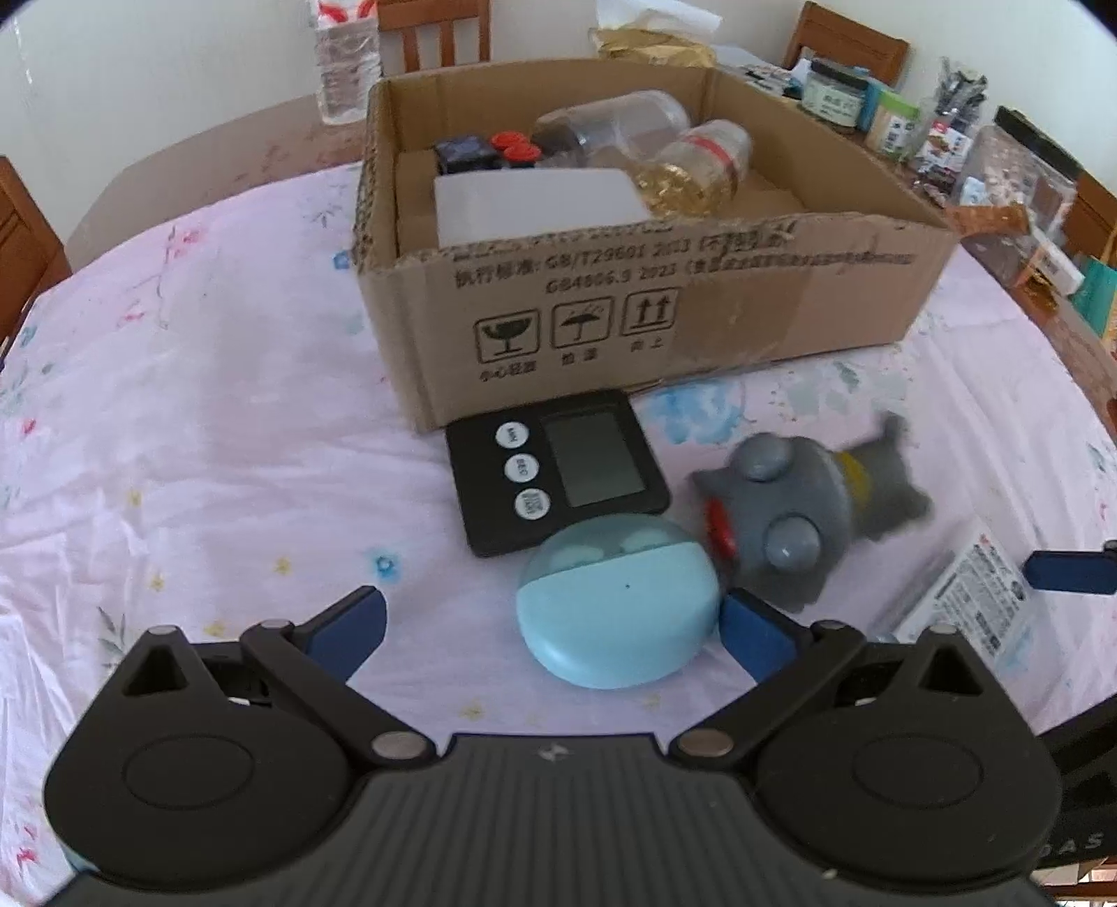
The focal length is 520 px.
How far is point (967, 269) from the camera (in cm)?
29.3
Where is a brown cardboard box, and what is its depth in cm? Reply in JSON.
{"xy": [824, 256], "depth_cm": 16.0}
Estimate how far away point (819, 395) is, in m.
0.207
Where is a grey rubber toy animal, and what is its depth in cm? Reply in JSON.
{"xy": [789, 505], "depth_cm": 13.8}
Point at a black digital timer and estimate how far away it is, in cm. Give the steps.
Pixel: (537, 467)
Opposite edges: (457, 491), (650, 449)
Apparent size = √((650 - 457)² + (491 - 449)²) = 198 px
Actual size ≈ 6.8 cm
Depth = focal length · actual size / apparent size = 520 · 6.8 / 198 = 17.9 cm
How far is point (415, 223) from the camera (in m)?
0.242
